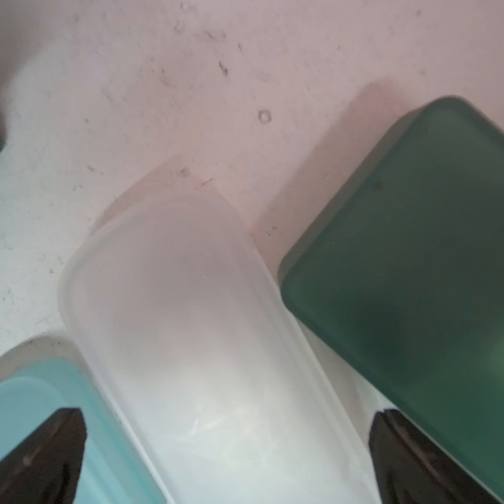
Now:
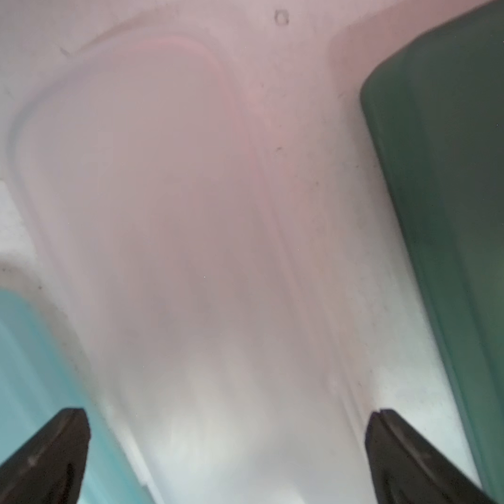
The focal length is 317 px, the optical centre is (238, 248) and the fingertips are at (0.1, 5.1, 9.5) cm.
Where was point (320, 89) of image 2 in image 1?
[306, 172]
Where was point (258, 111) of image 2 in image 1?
[252, 199]
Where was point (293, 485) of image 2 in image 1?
out of view
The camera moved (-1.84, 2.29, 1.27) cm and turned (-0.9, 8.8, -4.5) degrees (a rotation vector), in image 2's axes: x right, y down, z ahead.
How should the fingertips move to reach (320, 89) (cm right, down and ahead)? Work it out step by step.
Match in image 1: (306, 172)
Lens distortion: small
With the camera's turn undone = (306, 172) rotated by (0.9, -8.8, 4.5) degrees = (262, 172)
Disparity in y = 172 - 89 = 83 px
Pixels from centre = 172 - 248 = -76 px
Depth = (focal length * move down - pixels from centre * move ahead) / disparity = (317 * 2.29 - (-76) * 1.27) / 83 = (725.93 - (-96.52)) / 83 = 822.45 / 83 = 9.9 cm
Right of the camera: about 2.6 cm
Down from the camera: about -4.6 cm
From the fingertips = (right, down, depth) - fingertips = (2.6, -4.6, 9.9) - (0.1, 5.1, 9.5) = (2.5, -9.7, 0.4) cm
Would closing now pinch that exact spot? no
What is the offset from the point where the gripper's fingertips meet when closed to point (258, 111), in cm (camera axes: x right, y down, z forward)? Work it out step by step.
Match in image 1: (252, 199)
Lens distortion: small
With the camera's turn undone = (252, 199) rotated by (0.9, -8.8, 4.5) degrees = (207, 193)
Disparity in y = 193 - 111 = 82 px
Pixels from centre = 193 - 248 = -55 px
Depth = (focal length * move down - pixels from centre * move ahead) / disparity = (317 * 2.29 - (-55) * 1.27) / 82 = (725.93 - (-69.85)) / 82 = 795.78 / 82 = 9.7 cm
Right of the camera: about 0.6 cm
Down from the camera: about -3.9 cm
From the fingertips = (right, down, depth) - fingertips = (0.6, -3.9, 9.7) - (0.1, 5.1, 9.5) = (0.5, -9.0, 0.2) cm
Would closing now pinch that exact spot? no
